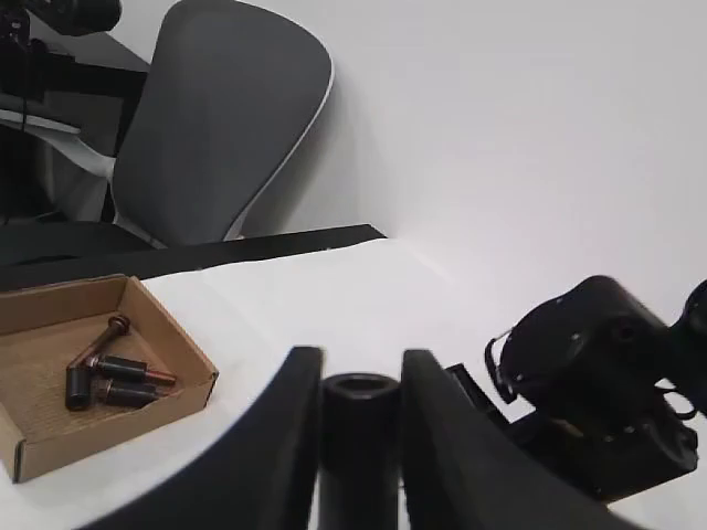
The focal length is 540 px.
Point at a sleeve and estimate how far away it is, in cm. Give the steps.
Position in the image: (359, 443)
Edges: (321, 450), (397, 452)
Apparent span = sqrt((397 - 321)^2 + (452 - 450)^2) = 76 px
Actual span ≈ 1.5 cm
Depth = focal length * actual span / apparent span = 540 * 1.5 / 76 = 10.7 cm
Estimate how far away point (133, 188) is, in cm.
120.9
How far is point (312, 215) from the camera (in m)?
1.10
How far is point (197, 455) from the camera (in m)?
0.43
